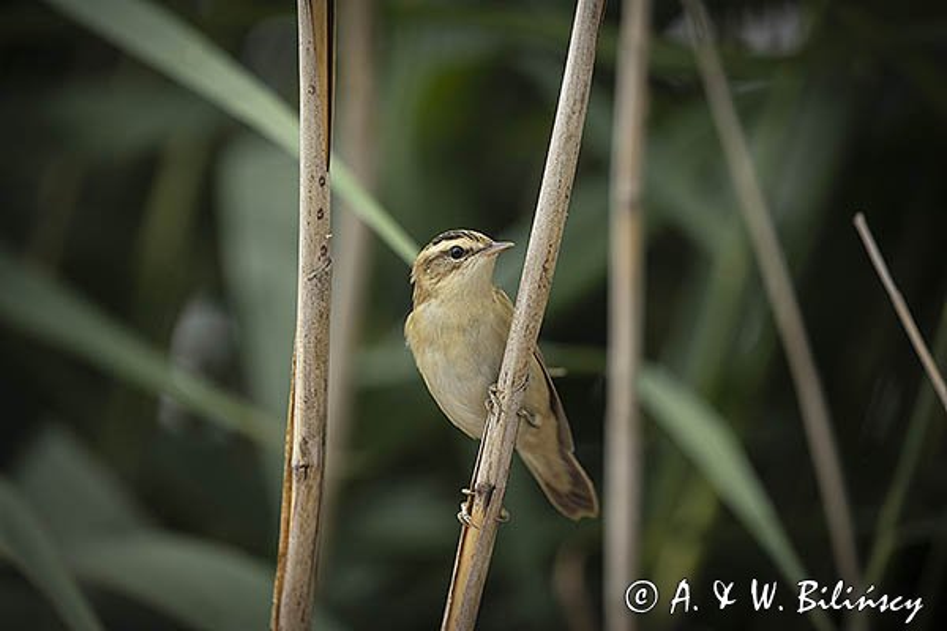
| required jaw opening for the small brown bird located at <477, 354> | 4.2 centimeters |
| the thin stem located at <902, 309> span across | 0.3 centimeters |
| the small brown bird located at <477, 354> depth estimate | 69.1 centimeters |
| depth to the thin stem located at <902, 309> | 64.5 centimeters |
